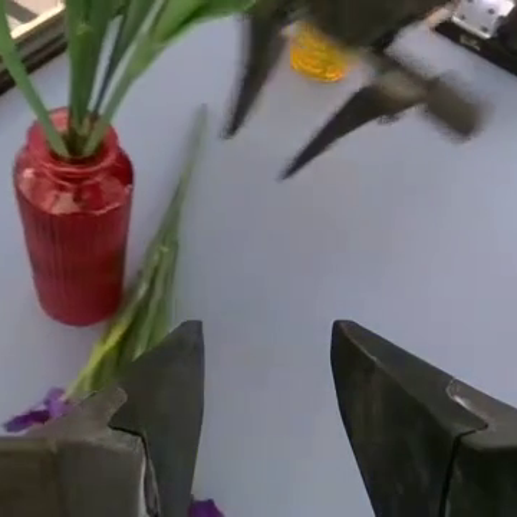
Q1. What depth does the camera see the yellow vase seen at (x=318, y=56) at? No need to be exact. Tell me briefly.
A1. Approximately 44 cm.

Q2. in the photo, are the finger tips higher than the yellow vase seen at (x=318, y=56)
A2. No.

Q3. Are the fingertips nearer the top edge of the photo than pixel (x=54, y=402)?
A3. Yes.

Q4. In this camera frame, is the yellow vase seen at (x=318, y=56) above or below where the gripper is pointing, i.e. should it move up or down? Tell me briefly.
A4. Shift up, then it points at the yellow vase seen at (x=318, y=56).

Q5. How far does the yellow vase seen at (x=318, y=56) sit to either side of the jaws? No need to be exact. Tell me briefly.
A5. For the yellow vase seen at (x=318, y=56): 8 cm to the right.

